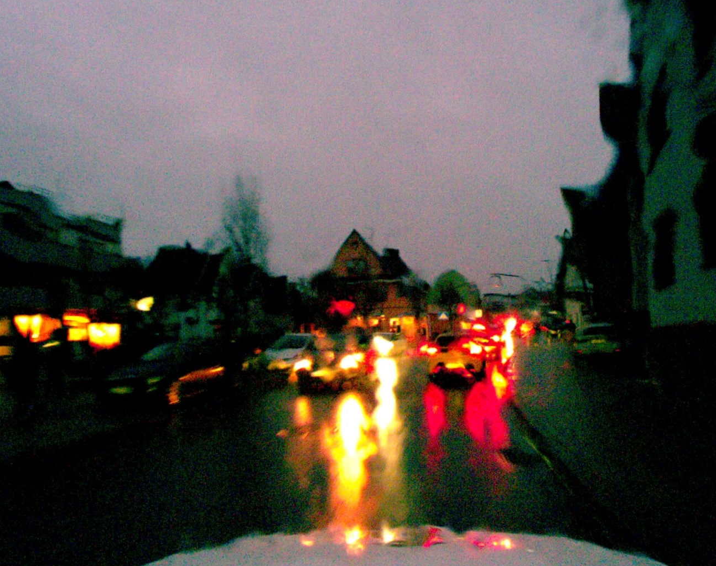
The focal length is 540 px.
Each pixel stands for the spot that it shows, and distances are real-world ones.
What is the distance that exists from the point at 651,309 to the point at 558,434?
6665mm

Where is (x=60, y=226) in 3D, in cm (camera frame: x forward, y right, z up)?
(3690, -1940, 353)

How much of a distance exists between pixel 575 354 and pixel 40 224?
32.7 m

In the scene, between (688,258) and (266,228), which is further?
(266,228)

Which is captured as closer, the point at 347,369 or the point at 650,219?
the point at 650,219

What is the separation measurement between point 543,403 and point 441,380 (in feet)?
18.0

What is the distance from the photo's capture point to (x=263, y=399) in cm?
1619

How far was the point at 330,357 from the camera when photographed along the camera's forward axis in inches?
600

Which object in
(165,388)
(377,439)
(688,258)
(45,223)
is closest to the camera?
(377,439)

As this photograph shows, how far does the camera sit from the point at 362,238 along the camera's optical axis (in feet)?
203

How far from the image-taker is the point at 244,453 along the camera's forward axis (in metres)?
6.78

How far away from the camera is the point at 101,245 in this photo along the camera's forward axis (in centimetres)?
4081

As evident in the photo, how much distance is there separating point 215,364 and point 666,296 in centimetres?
1030

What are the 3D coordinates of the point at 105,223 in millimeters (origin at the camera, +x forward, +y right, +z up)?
(41000, -18316, 4184)

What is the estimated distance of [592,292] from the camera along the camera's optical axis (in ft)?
98.5

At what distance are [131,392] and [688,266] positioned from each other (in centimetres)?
1105

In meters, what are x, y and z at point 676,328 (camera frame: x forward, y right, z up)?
(9.32, 5.77, -0.81)

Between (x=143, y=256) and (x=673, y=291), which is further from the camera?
(x=143, y=256)

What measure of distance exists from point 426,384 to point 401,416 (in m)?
6.42

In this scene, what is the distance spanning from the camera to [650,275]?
1214cm

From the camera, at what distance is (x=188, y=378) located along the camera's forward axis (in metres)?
12.3

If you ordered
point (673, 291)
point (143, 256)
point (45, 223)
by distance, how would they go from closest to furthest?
point (673, 291) → point (143, 256) → point (45, 223)

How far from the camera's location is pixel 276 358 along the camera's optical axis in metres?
19.3
